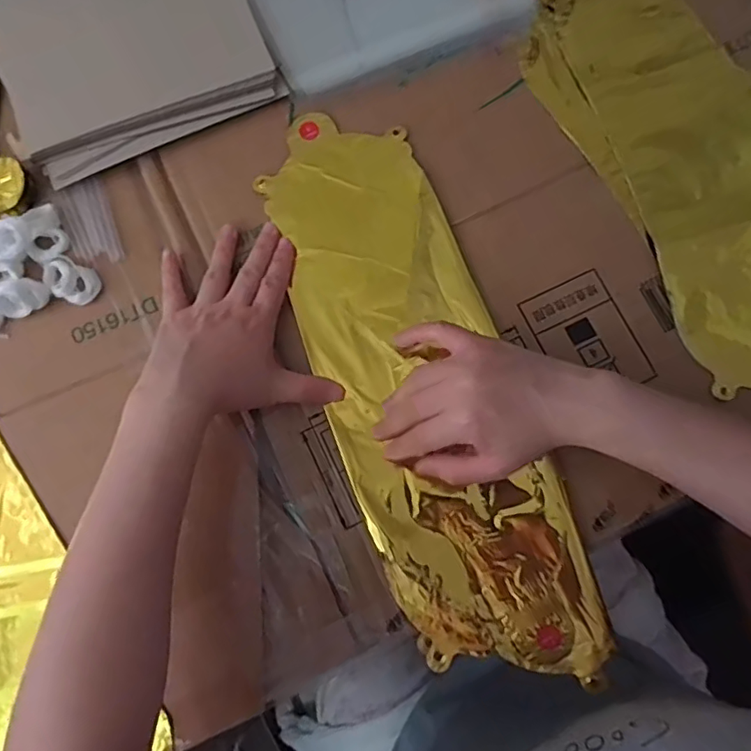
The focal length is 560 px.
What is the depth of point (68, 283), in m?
0.399
